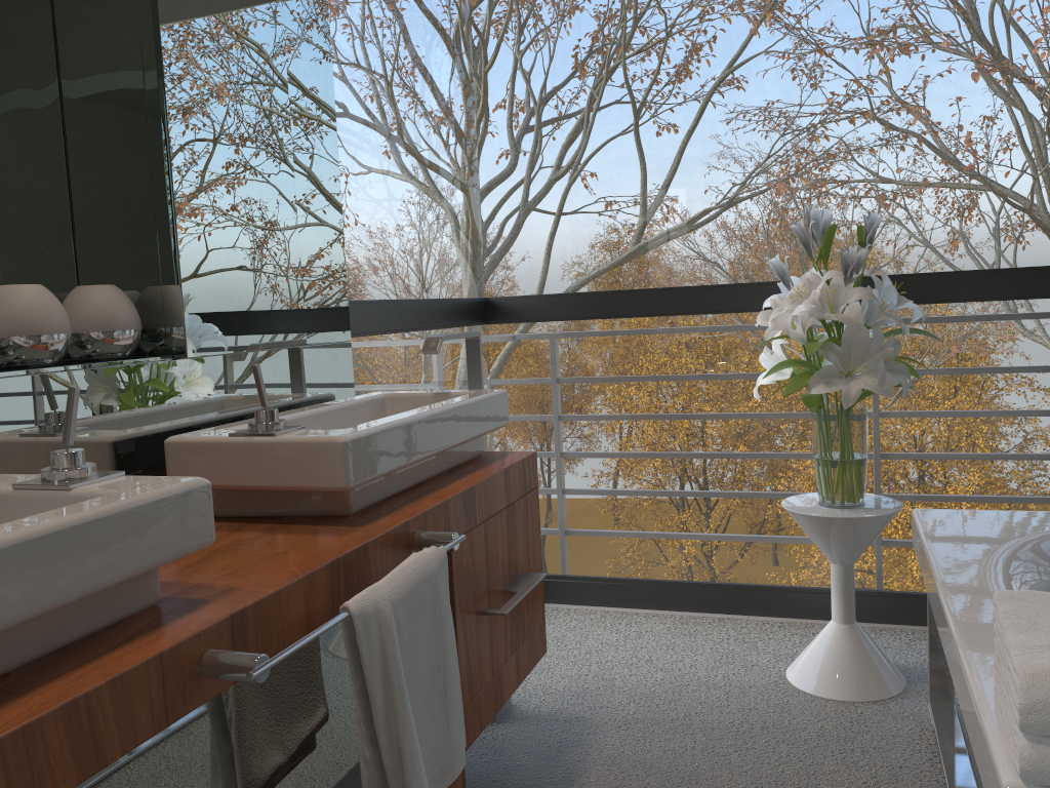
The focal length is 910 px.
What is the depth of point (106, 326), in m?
1.534
